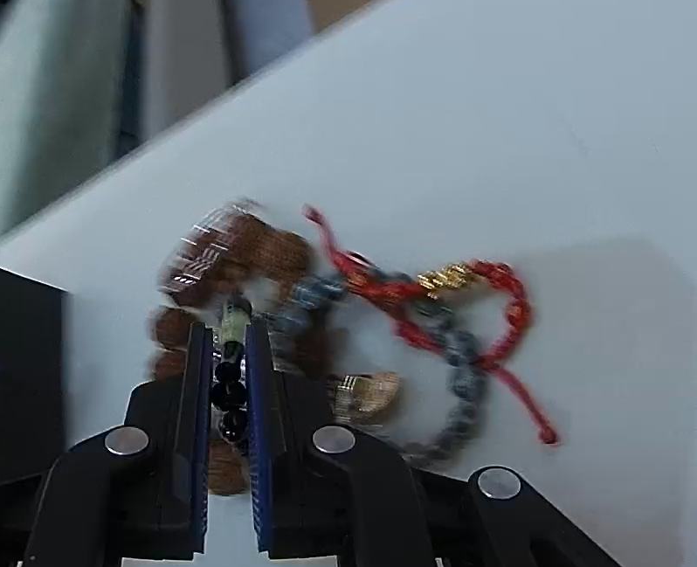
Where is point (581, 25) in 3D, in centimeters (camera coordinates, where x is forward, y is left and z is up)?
(15.7, -8.5, 8.2)

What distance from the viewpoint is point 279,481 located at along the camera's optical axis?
7.8cm

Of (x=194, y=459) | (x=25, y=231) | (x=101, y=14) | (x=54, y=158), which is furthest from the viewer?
(x=101, y=14)

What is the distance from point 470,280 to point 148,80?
0.596m

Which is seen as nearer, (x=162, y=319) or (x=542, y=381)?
(x=542, y=381)

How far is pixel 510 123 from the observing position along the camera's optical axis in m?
0.167

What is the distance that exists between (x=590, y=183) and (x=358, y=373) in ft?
0.307

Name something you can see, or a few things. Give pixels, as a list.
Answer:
- red cord bracelet (466,305)

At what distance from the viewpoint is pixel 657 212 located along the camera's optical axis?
13.6 cm

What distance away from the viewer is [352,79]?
20.7cm

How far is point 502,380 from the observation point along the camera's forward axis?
15.1 centimetres

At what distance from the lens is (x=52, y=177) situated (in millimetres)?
433

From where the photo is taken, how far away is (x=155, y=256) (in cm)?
24.4

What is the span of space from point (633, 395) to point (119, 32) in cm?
67.7

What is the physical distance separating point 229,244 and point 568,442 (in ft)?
0.450

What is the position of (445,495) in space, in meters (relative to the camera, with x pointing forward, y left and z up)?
(0.079, -0.016, -0.033)

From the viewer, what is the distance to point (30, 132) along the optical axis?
1.390ft

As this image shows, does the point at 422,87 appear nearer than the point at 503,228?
No
